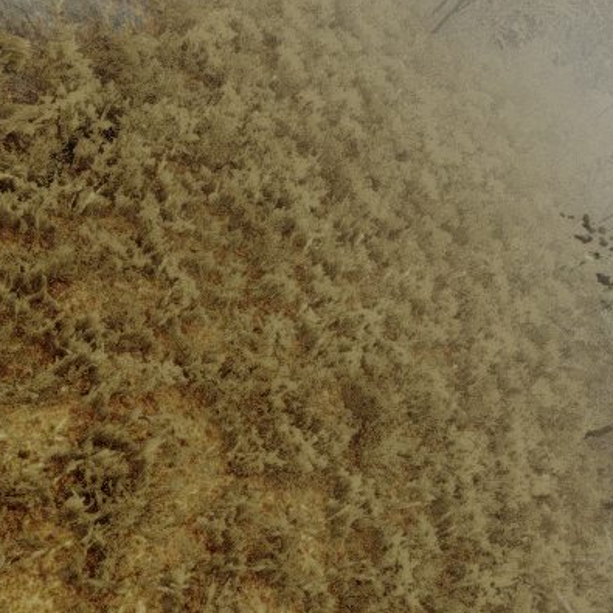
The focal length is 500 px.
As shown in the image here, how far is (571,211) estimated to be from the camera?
13314 millimetres

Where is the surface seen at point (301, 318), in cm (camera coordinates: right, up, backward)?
(-3, -12, -585)

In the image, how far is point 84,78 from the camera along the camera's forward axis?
5055 mm

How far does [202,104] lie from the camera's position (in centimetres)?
583

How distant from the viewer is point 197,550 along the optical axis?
4134 millimetres

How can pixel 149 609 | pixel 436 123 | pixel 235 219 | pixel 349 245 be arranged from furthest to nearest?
pixel 436 123
pixel 349 245
pixel 235 219
pixel 149 609

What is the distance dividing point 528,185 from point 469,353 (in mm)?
7583

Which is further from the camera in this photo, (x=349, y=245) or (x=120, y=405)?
(x=349, y=245)

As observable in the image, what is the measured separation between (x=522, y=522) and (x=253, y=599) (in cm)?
365

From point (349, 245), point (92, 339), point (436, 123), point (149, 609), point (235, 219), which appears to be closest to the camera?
point (149, 609)

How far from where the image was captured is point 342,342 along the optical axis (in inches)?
239

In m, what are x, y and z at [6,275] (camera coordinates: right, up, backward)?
(-2.31, 0.27, -4.15)

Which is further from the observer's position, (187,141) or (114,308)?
(187,141)

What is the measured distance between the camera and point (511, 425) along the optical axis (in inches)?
270

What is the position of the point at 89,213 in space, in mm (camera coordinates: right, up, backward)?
(-2086, 931, -5043)

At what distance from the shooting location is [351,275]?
702 cm

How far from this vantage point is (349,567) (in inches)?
198

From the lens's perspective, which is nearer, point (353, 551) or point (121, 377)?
point (121, 377)

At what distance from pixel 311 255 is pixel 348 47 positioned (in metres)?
5.96

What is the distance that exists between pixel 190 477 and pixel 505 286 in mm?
6283

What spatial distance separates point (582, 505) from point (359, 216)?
5288 mm

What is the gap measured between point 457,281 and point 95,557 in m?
6.08

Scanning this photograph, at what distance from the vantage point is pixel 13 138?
4855 millimetres
